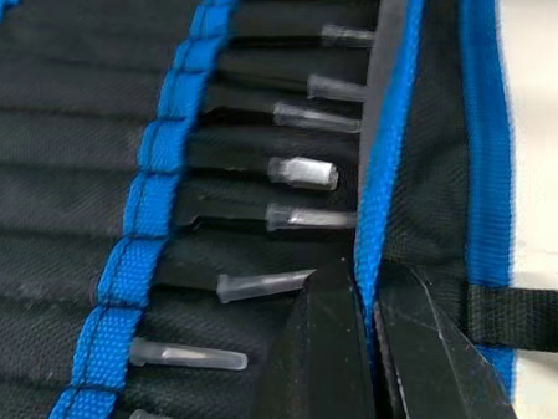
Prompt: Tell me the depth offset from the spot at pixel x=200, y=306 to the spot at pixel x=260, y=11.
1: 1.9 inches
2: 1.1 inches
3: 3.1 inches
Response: 1

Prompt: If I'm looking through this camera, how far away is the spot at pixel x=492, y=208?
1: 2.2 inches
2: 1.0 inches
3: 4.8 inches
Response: 3

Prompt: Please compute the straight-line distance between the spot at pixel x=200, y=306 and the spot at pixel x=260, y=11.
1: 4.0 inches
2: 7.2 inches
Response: 1

